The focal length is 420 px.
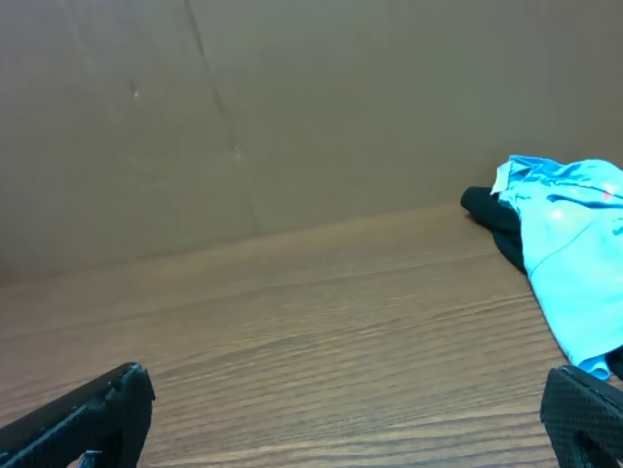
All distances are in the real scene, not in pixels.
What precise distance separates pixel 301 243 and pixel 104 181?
292 mm

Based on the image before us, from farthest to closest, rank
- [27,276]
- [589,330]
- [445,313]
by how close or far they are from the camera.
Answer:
1. [27,276]
2. [445,313]
3. [589,330]

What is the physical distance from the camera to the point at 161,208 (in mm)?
636

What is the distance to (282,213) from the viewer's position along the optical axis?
637 mm

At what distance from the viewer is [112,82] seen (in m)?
0.553

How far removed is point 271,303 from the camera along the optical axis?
47.7cm

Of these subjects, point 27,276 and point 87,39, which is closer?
point 87,39

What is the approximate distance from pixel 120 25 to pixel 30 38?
109mm

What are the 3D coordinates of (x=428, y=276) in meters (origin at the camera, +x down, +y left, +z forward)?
(0.046, -0.130, 0.454)

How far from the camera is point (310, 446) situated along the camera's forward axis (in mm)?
299

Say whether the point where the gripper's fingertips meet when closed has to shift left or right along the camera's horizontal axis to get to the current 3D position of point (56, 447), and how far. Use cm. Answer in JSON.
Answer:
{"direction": "left", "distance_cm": 4.8}

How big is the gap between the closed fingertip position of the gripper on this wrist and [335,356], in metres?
0.291

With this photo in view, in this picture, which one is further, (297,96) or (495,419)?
(297,96)

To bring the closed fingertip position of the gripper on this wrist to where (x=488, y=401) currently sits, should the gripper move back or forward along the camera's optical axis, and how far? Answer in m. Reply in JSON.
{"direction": "forward", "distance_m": 0.200}

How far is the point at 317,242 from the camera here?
0.594m

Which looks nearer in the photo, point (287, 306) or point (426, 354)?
point (426, 354)

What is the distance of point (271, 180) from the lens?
612 millimetres

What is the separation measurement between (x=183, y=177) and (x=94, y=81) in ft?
0.521

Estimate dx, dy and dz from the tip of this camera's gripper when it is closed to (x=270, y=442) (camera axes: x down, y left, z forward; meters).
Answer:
(0.117, 0.037, 0.215)

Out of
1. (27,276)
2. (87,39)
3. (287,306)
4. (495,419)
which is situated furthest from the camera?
(27,276)

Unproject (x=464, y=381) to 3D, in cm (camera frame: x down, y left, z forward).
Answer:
(11.4, -11.8, 31.5)

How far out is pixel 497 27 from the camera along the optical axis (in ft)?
1.677

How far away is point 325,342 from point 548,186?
34.8cm

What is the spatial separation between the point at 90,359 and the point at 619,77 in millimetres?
739

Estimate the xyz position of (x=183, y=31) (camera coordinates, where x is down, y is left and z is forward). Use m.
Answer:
(-0.246, 0.154, 0.523)

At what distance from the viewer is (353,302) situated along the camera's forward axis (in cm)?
44.3

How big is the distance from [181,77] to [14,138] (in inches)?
9.54
